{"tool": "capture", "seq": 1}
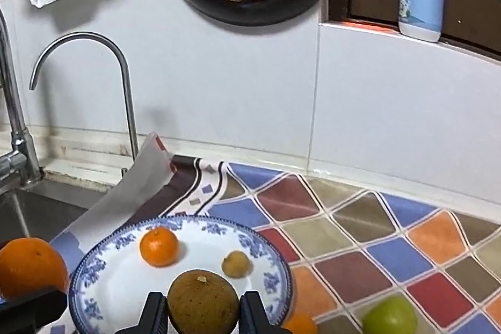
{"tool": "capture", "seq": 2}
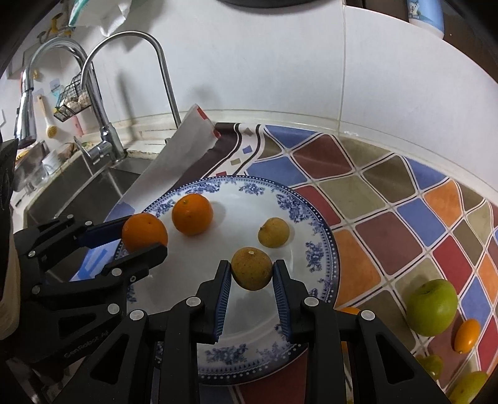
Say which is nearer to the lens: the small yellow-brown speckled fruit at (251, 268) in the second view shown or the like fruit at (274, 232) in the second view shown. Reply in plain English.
Comparing the small yellow-brown speckled fruit at (251, 268) in the second view shown with the like fruit at (274, 232) in the second view shown, the nearer to the camera is the small yellow-brown speckled fruit.
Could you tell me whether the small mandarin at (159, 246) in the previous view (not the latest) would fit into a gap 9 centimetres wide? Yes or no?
yes
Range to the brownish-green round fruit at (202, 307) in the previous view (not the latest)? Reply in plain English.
The range from the camera to the brownish-green round fruit at (202, 307) in the previous view (not the latest) is 11.1 centimetres.
